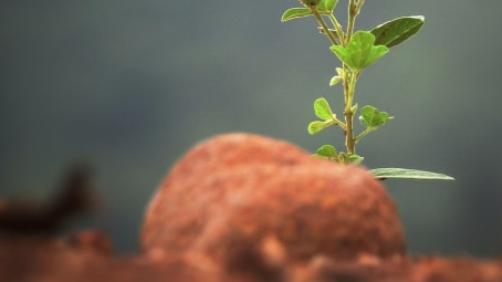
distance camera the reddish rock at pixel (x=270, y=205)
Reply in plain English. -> Estimated at 19.9 cm.
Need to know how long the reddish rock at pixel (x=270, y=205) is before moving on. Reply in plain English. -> That's around 5.6 cm.
